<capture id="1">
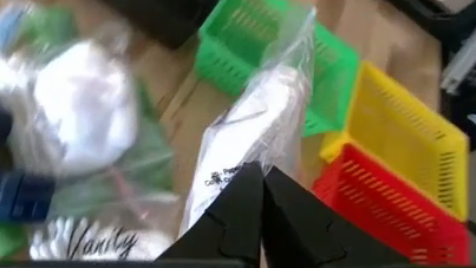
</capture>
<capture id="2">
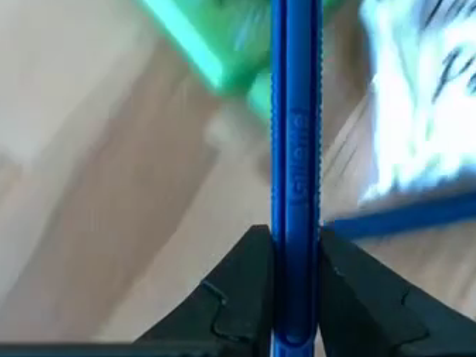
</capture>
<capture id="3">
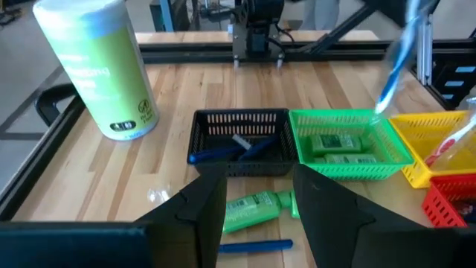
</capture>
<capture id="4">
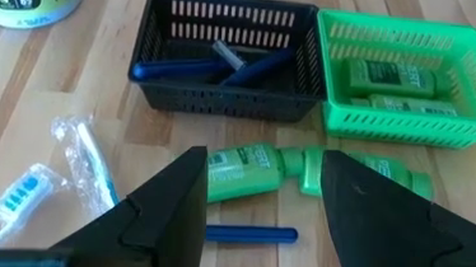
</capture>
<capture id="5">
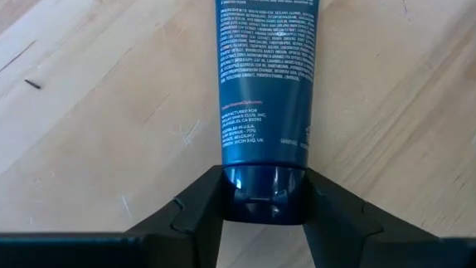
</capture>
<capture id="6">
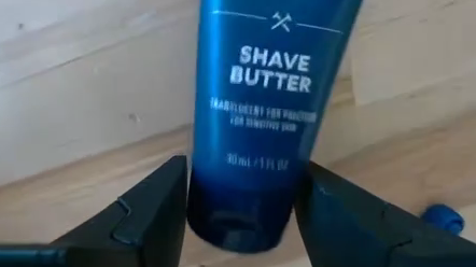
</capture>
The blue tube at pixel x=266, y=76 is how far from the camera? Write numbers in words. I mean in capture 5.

nine centimetres

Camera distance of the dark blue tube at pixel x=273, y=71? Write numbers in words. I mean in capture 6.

eight centimetres

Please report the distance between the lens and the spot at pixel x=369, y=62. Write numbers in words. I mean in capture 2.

twenty centimetres

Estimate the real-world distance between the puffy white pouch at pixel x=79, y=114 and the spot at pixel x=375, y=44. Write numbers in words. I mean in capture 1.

forty-four centimetres

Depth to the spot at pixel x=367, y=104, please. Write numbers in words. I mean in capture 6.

eleven centimetres

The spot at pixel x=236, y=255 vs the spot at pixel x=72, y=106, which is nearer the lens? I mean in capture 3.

the spot at pixel x=236, y=255

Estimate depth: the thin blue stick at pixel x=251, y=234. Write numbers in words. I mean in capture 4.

twenty-nine centimetres

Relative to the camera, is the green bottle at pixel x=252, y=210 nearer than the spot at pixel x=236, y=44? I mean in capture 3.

yes

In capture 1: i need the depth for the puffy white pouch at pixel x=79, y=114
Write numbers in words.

twenty-three centimetres

